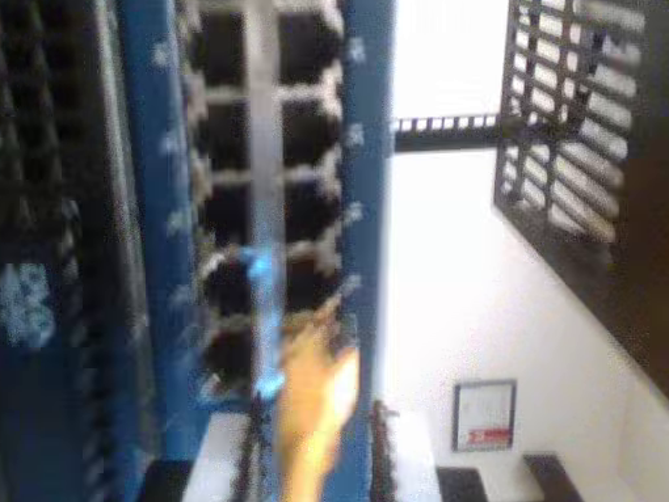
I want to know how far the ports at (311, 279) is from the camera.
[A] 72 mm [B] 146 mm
[B] 146 mm
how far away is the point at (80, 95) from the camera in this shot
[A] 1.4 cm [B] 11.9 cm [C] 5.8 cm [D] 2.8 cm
[B] 11.9 cm
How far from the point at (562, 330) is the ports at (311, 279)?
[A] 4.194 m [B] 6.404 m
[A] 4.194 m
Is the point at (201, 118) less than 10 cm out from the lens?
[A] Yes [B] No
[B] No
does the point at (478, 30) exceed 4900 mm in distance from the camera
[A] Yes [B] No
[B] No
